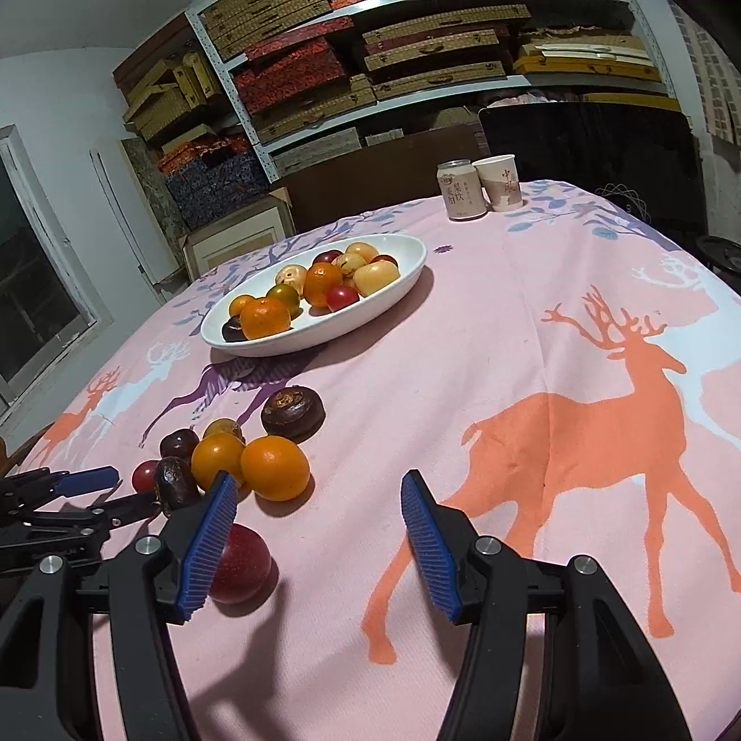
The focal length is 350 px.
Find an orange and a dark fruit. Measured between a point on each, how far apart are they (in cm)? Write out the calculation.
Orange: at (275, 467), depth ≈ 17.5 cm
Dark fruit: at (243, 569), depth ≈ 13.2 cm
Difference in the image plane ≈ 3.8 cm
Depth difference = 17.5 - 13.2 = 4.3 cm
Distance = √(difference in the image plane² + depth difference²) = √(3.8² + 4.3²) = 5.7 cm
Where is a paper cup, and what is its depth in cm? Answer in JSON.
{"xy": [496, 171], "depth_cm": 39.5}
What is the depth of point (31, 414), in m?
1.00
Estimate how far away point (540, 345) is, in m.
0.19
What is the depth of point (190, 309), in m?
0.60
